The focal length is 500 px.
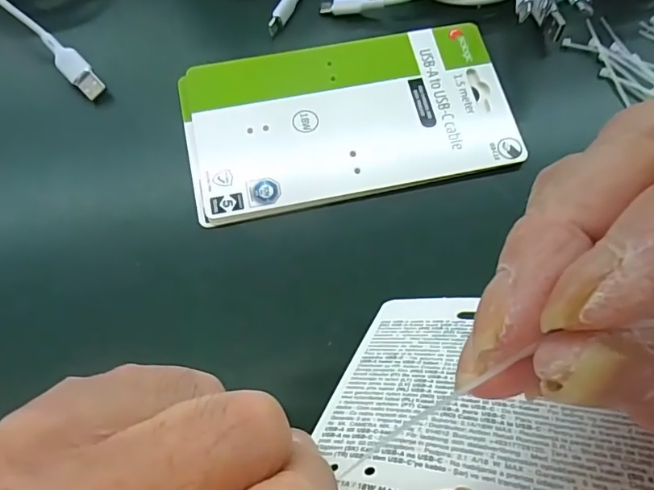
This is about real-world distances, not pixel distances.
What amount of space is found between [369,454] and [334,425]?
1.8 cm

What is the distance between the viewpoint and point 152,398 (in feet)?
0.379

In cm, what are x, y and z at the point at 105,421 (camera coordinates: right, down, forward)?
(-4.8, 3.8, 10.9)

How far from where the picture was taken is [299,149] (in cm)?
27.6

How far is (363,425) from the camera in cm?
15.4

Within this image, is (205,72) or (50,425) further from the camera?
(205,72)

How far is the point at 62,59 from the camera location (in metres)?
0.279

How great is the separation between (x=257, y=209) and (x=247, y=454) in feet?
0.572

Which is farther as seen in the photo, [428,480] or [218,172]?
[218,172]

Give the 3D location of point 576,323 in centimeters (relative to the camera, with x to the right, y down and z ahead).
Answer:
(4.0, 1.2, 7.9)

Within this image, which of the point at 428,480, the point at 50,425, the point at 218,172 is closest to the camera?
the point at 50,425

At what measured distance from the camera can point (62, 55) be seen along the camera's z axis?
0.279 meters

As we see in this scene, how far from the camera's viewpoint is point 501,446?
13.6cm

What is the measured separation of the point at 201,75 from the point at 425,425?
0.231 metres

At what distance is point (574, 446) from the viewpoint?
13.3 centimetres

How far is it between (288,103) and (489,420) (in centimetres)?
20.3

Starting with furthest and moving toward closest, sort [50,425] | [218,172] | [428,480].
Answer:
[218,172] → [428,480] → [50,425]

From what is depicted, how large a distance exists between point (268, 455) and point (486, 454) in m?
0.064

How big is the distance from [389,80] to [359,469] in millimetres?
221

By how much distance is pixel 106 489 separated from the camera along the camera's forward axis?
9.6 cm

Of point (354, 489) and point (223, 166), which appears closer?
point (354, 489)

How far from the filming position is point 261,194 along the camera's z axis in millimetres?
266

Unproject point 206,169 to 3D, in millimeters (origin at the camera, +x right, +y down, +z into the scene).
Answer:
(-65, -41, 270)
